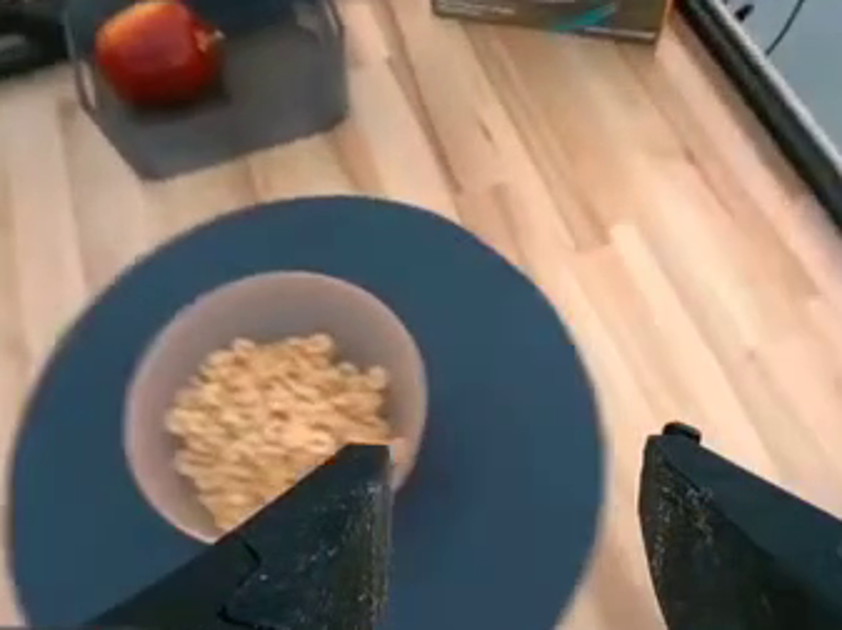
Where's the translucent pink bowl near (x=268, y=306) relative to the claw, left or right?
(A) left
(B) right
A
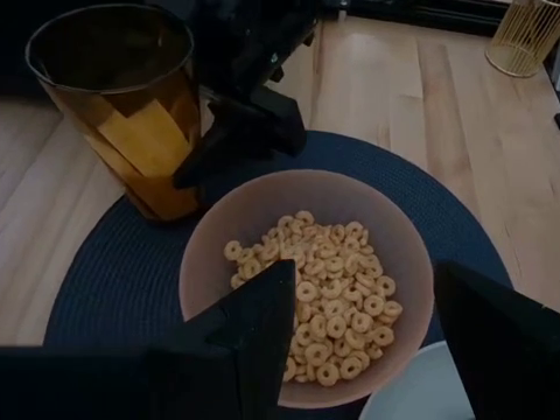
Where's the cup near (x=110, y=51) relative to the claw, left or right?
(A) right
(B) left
B
